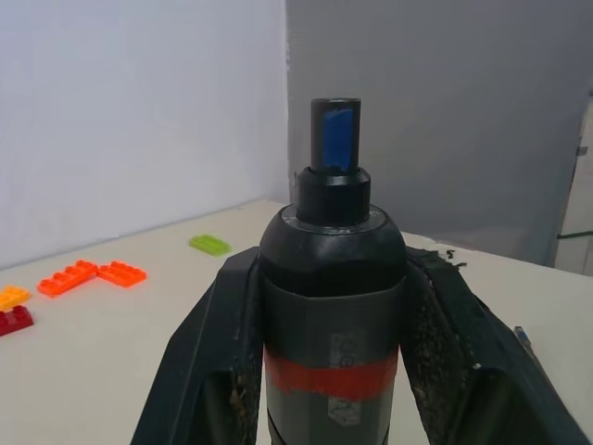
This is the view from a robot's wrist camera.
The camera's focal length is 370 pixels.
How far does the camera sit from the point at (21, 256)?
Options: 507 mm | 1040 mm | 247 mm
507 mm
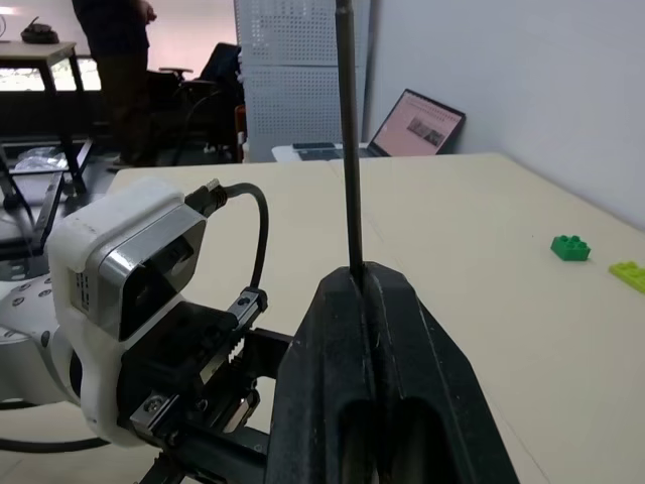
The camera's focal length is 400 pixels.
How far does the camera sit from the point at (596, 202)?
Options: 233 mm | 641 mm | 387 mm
641 mm
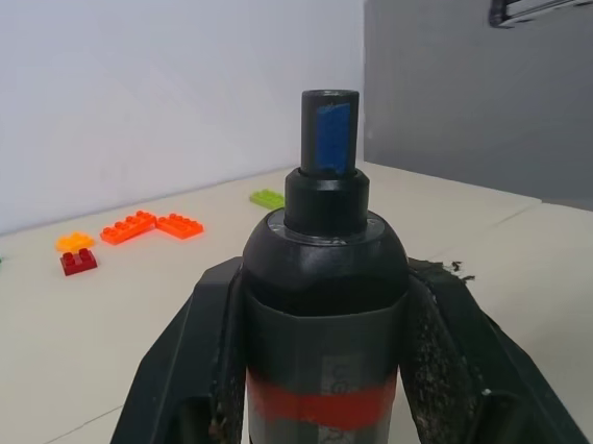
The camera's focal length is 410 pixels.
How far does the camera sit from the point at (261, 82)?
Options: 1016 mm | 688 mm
688 mm
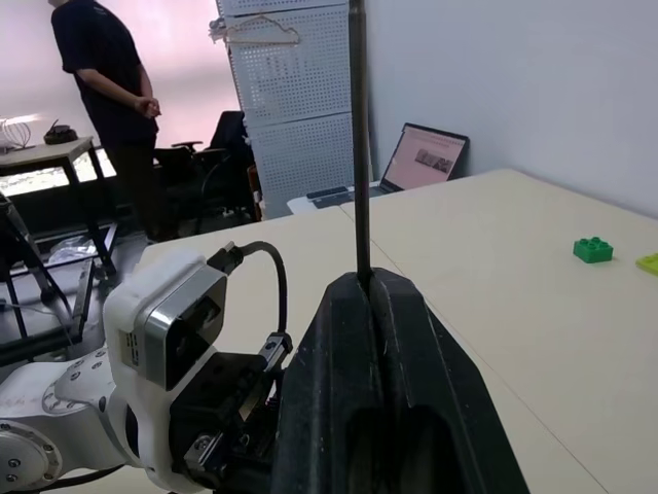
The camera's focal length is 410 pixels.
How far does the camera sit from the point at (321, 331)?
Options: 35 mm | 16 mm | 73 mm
73 mm
